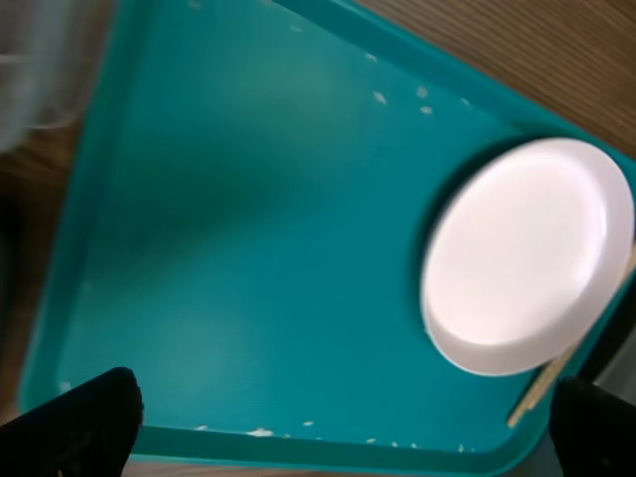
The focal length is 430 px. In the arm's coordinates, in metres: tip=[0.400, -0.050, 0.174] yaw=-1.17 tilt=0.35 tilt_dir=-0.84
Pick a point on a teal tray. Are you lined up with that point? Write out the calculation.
Teal tray: pixel (273, 164)
Where the gripper would land: (248, 199)
Error right in the picture ≈ 0.016 m
Error up in the picture ≈ 0.020 m
Picture right, in the arm's axes = (cos(yaw), sin(yaw)) = (cos(-1.17), sin(-1.17)) = (0.390, -0.921)
Picture up, in the arm's axes = (-sin(yaw), cos(yaw)) = (0.921, 0.390)
Move = error right × picture right + error up × picture up = 0.016 × (0.390, -0.921) + 0.020 × (0.921, 0.390) = (0.025, -0.007) m
Target = tip + move = (0.400, -0.050) + (0.025, -0.007) = (0.425, -0.057) m
Distance to move = √(0.025² + (-0.007)²) = 0.026 m
Lined up (within 0.02 m)? 0.026 ≥ 0.02, so no
